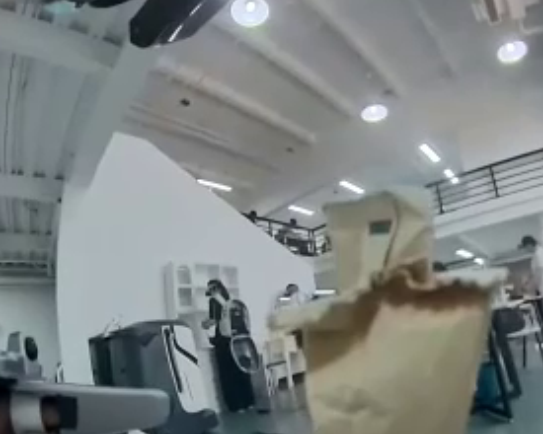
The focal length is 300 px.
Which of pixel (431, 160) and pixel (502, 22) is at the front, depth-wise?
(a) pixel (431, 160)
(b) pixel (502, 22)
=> b
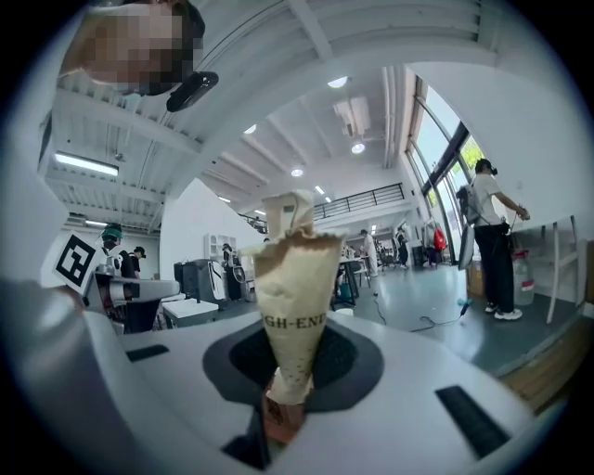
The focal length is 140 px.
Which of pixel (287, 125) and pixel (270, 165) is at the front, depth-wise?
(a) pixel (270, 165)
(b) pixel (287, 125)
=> b
